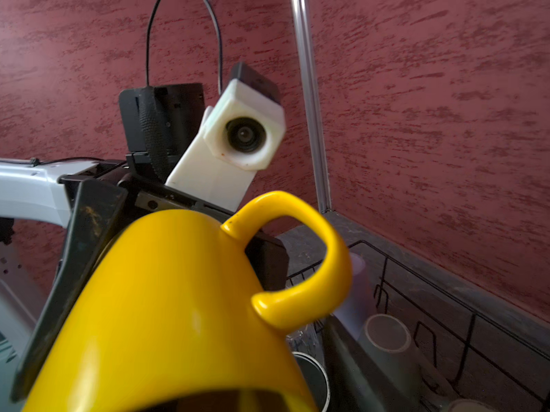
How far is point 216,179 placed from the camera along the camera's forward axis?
0.468ft

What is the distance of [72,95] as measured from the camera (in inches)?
19.56

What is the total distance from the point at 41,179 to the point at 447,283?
68.5 centimetres

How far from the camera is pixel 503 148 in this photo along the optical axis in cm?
40.7

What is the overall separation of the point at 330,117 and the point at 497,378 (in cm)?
63.0

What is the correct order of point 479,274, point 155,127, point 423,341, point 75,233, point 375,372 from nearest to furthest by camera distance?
point 375,372 → point 75,233 → point 155,127 → point 423,341 → point 479,274

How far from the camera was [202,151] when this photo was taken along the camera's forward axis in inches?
5.23

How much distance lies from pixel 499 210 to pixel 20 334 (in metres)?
0.78

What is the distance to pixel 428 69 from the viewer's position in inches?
17.87

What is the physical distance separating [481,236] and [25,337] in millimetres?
782

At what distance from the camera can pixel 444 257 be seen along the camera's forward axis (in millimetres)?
576

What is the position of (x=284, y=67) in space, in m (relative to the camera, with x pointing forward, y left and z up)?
(0.707, -0.026, 0.397)

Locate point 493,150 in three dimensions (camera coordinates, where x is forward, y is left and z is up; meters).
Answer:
(0.419, -0.356, 0.086)

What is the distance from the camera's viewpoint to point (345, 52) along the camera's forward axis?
1.973 ft

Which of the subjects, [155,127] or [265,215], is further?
[155,127]

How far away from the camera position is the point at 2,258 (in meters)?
0.28

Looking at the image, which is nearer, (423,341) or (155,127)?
(155,127)

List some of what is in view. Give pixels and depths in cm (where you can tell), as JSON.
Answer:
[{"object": "rack", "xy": [429, 282], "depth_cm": 51.6}, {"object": "lilac tumbler", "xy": [358, 285]}, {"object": "mug", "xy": [175, 302], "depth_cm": 5.9}]
